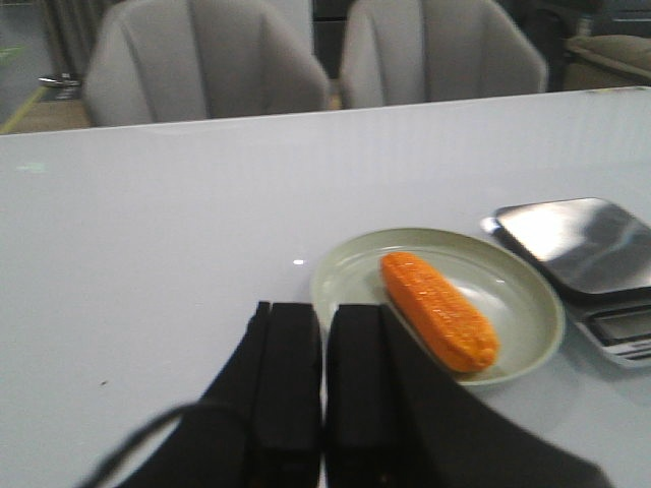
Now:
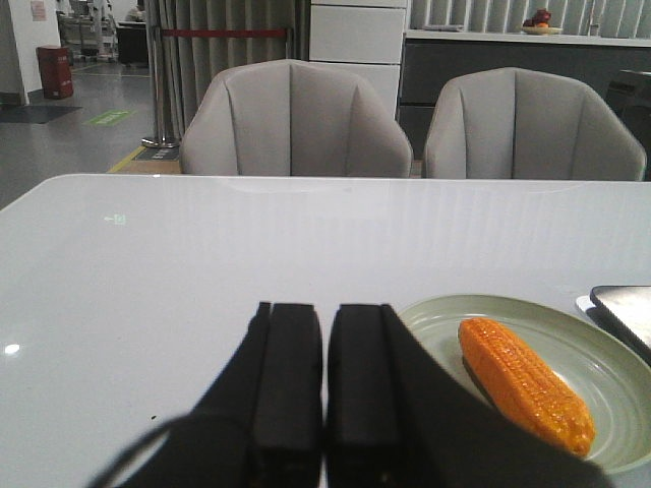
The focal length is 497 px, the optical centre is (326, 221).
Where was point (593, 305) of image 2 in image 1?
[497, 226]
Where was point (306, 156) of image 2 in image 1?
[220, 90]
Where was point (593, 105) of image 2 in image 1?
[497, 17]
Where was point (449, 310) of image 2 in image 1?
[370, 246]
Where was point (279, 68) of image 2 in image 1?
[176, 0]
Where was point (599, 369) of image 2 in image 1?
[501, 283]
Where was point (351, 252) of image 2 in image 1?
[275, 197]
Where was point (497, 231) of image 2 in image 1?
[413, 158]
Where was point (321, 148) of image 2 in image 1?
[235, 84]
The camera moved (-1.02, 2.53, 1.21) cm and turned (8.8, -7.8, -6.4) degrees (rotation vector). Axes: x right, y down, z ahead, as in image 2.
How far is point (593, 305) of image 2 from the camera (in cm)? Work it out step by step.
Same point in image 1: (497, 226)
Lens distortion: small
Corrected for the turn = (497, 226) rotated by (-8.8, 7.8, 6.4) degrees = (574, 330)
Parallax in y = 330 - 305 = 25 px
Pixels from centre = 330 - 221 = 109 px
Depth = (focal length · move down - pixels from centre · move ahead) / parallax = (497 · 2.53 - 109 · 1.21) / 25 = (1257.41 - 131.89) / 25 = 1125.52 / 25 = 45.0 cm
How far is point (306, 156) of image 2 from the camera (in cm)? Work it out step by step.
Same point in image 1: (220, 90)
Lens distortion: small
Corrected for the turn = (220, 90) rotated by (-8.8, 7.8, 6.4) degrees = (301, 164)
Parallax in y = 164 - 156 = 8 px, too small to triangulate
Estimated depth ≈ 114.5 cm
